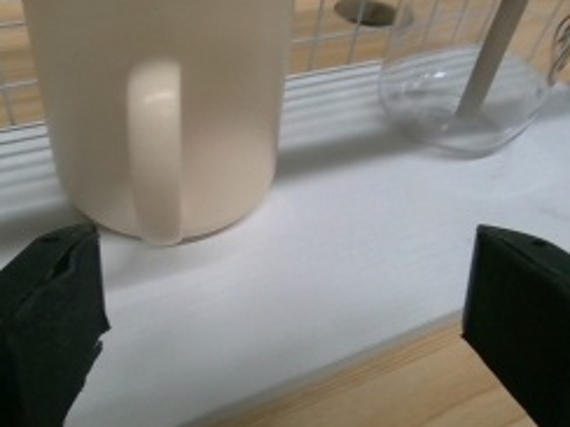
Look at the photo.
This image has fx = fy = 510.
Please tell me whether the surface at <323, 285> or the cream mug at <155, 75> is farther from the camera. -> The surface at <323, 285> is the farther one.
